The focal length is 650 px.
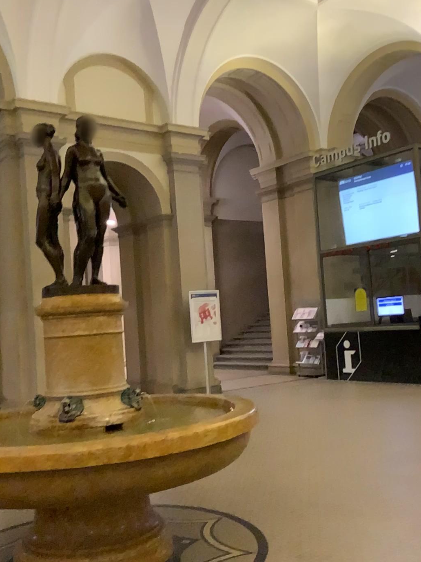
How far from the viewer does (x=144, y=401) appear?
160 inches

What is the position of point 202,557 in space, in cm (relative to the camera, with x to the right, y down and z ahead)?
(-4, 151, 355)

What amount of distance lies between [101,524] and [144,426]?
2.12 ft

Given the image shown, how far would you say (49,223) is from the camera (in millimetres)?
3781

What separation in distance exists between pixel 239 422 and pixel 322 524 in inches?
40.5

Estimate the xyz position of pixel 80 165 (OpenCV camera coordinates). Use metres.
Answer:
(-0.75, -0.66, 3.76)

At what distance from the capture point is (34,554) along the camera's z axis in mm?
3441

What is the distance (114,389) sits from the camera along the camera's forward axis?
3.74 meters

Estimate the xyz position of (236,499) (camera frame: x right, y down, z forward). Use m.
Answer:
(0.18, 1.51, 4.49)

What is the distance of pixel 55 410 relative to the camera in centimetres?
355

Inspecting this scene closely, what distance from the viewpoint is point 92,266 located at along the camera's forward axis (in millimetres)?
3777

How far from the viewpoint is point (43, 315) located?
11.9 feet

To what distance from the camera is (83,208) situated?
12.3ft

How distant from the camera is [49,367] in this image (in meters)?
3.62
